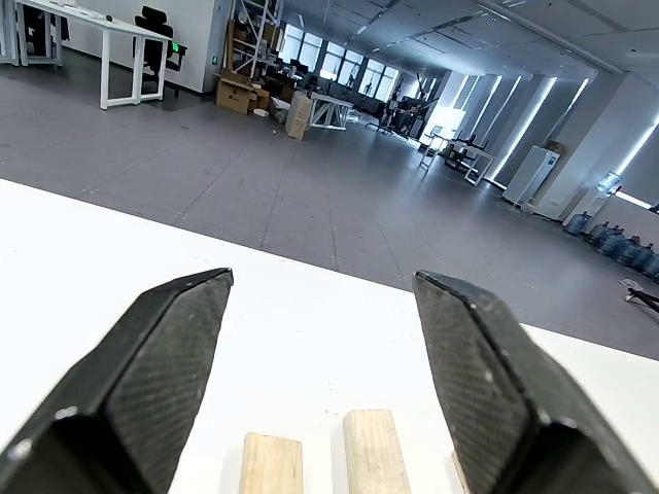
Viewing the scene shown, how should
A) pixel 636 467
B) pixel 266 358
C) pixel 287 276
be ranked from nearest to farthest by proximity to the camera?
pixel 636 467 < pixel 266 358 < pixel 287 276

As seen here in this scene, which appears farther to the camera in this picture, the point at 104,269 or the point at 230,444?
the point at 104,269

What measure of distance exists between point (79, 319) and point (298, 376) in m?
0.166

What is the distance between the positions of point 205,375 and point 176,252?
27.4 centimetres

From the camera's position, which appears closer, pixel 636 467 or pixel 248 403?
pixel 636 467

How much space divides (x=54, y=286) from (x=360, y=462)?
261mm

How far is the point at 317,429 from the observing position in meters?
0.219

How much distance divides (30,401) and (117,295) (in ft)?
0.317

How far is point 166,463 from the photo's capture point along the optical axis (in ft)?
0.206

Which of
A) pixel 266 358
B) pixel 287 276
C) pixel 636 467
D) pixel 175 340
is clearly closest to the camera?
pixel 636 467

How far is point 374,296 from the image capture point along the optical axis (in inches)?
14.79

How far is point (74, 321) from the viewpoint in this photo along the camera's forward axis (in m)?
0.225

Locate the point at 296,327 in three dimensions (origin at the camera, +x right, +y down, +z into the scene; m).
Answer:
(-0.033, 0.059, 0.291)

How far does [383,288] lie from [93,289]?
0.297 m

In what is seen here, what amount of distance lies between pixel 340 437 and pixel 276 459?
59 mm

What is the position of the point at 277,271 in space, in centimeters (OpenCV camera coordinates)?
(-6.1, 0.7, 35.3)

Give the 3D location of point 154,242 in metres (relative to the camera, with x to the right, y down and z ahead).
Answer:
(-0.182, -0.023, 0.324)

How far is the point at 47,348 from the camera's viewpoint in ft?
0.668

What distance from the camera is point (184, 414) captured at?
0.070m

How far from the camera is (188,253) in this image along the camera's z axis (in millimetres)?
327

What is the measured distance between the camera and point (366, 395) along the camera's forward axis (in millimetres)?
255

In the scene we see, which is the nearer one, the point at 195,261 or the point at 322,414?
the point at 322,414

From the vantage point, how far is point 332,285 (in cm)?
36.4
